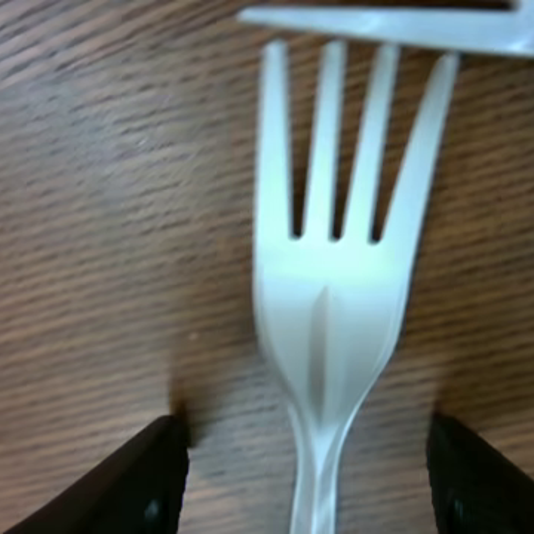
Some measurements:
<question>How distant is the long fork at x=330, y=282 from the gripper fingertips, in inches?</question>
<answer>1.4 in</answer>
